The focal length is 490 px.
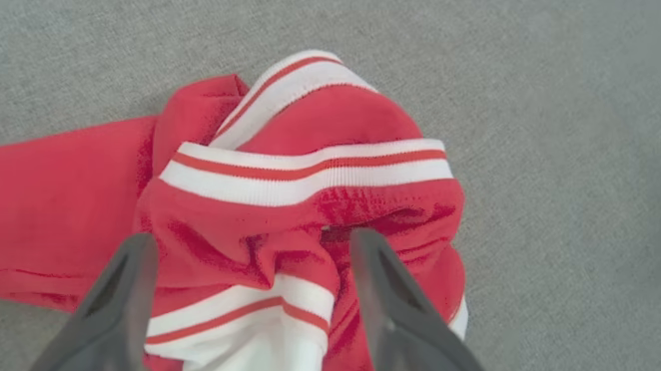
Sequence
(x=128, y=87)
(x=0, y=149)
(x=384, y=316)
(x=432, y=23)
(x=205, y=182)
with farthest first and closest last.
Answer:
(x=432, y=23)
(x=128, y=87)
(x=0, y=149)
(x=205, y=182)
(x=384, y=316)

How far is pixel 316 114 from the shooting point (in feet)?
0.520

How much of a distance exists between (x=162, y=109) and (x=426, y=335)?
19.3 cm

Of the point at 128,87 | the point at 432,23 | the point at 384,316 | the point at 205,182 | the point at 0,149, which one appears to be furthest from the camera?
the point at 432,23

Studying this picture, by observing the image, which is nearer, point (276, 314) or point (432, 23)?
point (276, 314)

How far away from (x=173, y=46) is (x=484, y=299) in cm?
21.2

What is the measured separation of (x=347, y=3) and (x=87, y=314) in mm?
256

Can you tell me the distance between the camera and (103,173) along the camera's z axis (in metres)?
0.197

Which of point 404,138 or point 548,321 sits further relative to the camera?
point 548,321

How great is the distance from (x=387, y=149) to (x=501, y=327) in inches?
6.36

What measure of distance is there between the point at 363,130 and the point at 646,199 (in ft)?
0.844

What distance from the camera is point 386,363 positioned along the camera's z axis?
8.3 centimetres

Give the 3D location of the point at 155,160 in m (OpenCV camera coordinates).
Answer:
(-0.074, -0.011, 0.200)

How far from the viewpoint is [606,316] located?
30.4 cm

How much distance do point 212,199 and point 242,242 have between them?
0.017m

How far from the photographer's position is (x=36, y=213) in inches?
7.17

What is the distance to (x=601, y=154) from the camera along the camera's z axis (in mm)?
328

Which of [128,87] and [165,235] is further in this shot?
[128,87]

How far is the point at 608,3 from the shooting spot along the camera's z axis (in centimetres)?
37.2

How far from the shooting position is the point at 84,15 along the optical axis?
0.240 m

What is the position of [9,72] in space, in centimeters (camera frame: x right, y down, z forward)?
(-15.7, -5.6, 22.0)

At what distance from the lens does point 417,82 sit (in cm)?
28.9

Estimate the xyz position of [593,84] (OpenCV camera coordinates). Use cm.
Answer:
(17.2, -6.7, 34.1)
